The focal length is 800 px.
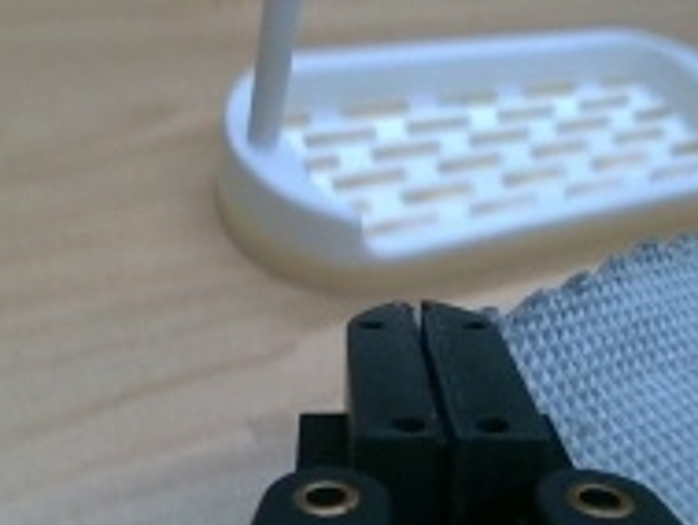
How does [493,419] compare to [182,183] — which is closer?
[493,419]

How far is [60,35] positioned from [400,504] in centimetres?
22.2

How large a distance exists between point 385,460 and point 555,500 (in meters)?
0.02

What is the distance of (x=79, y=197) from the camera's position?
0.20m

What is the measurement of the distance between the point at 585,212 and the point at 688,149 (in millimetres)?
59

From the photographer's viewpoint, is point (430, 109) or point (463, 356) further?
point (430, 109)

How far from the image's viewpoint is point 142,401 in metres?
0.17

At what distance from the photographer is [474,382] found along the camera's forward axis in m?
0.09

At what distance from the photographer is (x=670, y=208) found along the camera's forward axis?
0.23 m

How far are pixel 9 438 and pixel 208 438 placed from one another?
0.127ft

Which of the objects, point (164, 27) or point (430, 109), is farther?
point (164, 27)

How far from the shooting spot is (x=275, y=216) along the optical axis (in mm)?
187

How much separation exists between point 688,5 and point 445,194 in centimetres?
21.8

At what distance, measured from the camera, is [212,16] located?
281 mm

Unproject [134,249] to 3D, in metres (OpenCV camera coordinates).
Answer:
(-0.052, -0.003, 0.196)

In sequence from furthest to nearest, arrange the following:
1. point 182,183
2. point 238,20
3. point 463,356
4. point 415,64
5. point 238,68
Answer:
point 238,20 → point 238,68 → point 415,64 → point 182,183 → point 463,356

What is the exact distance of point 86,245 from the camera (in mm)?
193

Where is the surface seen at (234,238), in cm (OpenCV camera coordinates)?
(-2.9, -0.6, 20.2)

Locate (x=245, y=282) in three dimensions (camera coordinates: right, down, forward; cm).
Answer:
(-2.5, 0.5, 19.4)

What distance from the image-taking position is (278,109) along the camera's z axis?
18.6 cm

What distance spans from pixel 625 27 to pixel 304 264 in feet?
0.70

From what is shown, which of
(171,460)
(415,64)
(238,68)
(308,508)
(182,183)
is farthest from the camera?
(238,68)

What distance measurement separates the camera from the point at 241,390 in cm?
17.2
